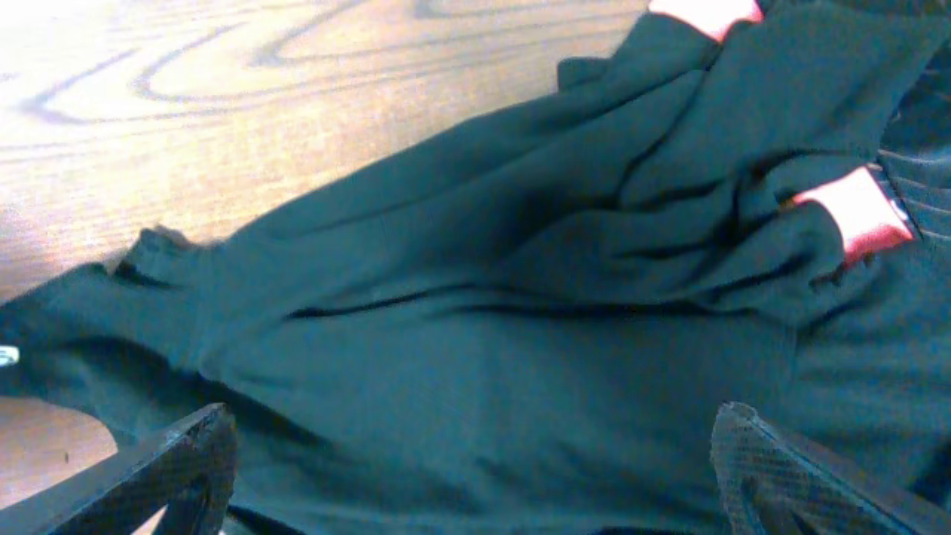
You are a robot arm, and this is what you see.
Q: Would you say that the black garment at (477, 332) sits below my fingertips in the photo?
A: No.
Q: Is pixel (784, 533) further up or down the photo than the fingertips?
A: In the photo, pixel (784, 533) appears further down.
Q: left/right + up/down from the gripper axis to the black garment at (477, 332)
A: Move the gripper 3 mm to the right and 80 mm down.
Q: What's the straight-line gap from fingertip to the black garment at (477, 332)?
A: It's 184 mm.
